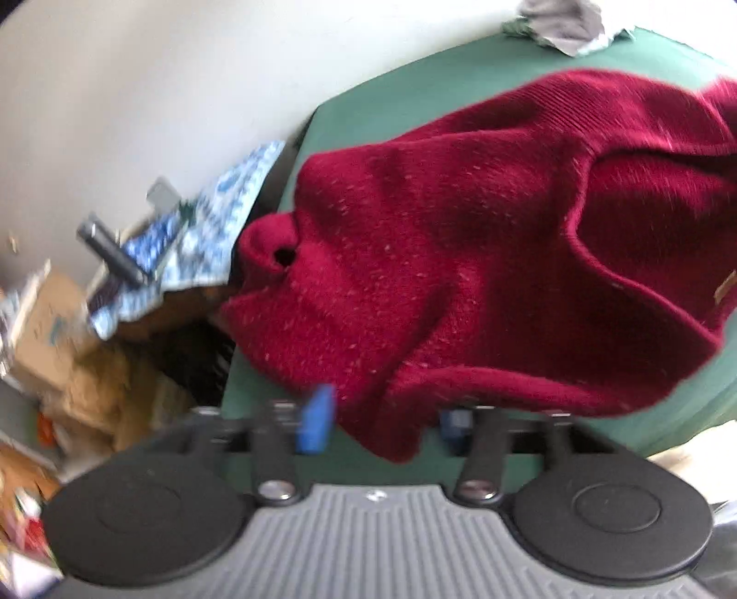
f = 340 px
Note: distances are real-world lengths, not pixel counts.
Input: How far apart, point to point, are the spot at (497, 445) and the spot at (481, 69)?
Output: 0.559 m
Input: Give an estimate of the distance between the spot at (245, 140) and the spot at (494, 59).
Output: 0.660 m
Input: Between the spot at (245, 140) and the spot at (481, 69), what's closest to the camera?
Output: The spot at (481, 69)
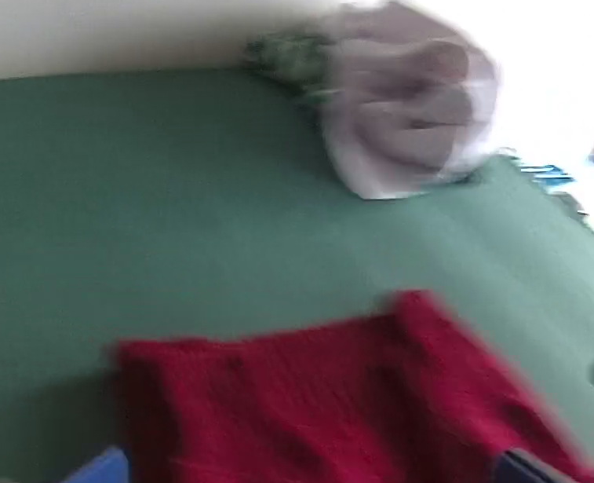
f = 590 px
Input: How far apart, point to point, are the spot at (242, 57) and the spot at (147, 216)?
Output: 0.332 m
Input: Give an estimate of the distance between the spot at (468, 315) and the spot at (304, 107).
Output: 0.303 m
Input: Between the spot at (147, 216) and the spot at (377, 415), what's closest to the camera?
Output: The spot at (377, 415)
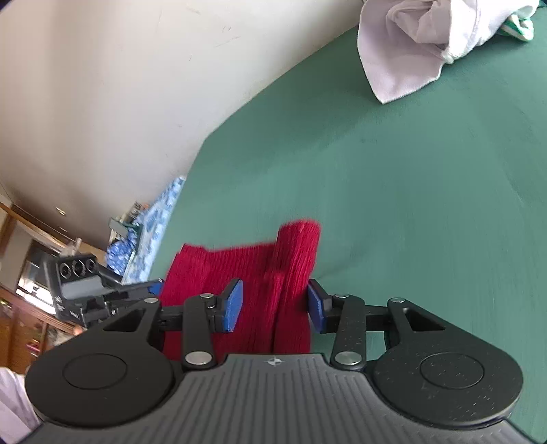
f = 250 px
Input: How far apart, point to point, are the spot at (90, 227) and the spot at (132, 191)?
Output: 0.737 m
Input: Give an estimate of the distance between the spot at (277, 114) and the spot at (388, 285).
Output: 0.287 m
Input: Between the spot at (388, 285) and the spot at (277, 114), what's closest to the camera?
Output: The spot at (388, 285)
